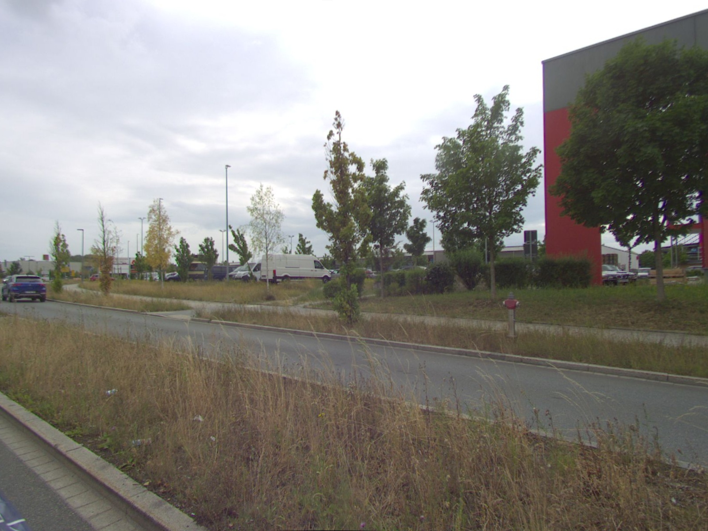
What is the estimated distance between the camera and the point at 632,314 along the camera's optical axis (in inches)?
540

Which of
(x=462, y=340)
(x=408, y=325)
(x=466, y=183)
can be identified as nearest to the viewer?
(x=462, y=340)

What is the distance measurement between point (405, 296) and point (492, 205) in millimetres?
6774

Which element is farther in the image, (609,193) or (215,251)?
(215,251)

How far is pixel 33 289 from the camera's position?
77.8ft

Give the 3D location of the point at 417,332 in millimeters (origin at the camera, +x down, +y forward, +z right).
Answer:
(1550, 10658, 1517)

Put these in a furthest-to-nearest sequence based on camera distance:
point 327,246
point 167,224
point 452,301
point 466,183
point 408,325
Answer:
point 167,224 > point 452,301 > point 466,183 > point 327,246 > point 408,325

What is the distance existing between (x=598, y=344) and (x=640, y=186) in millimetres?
6265

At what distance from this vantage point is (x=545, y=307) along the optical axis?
15.5 metres

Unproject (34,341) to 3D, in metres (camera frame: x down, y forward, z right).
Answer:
(1.31, 7.56, -5.69)

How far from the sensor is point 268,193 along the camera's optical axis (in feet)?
87.0

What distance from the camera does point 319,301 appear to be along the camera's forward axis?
74.9 feet

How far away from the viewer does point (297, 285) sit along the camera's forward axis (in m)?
31.2

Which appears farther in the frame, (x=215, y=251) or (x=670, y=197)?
(x=215, y=251)

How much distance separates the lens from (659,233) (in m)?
14.2

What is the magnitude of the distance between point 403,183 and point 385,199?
1.75 meters

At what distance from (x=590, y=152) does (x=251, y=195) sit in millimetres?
18342

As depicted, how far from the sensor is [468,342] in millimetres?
10058

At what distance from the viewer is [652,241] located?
1502cm

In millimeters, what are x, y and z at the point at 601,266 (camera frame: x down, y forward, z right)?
(22, 21509, 11629)

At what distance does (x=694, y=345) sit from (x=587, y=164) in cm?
656

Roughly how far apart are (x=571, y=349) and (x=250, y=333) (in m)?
7.82

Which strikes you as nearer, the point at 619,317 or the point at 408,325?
the point at 408,325
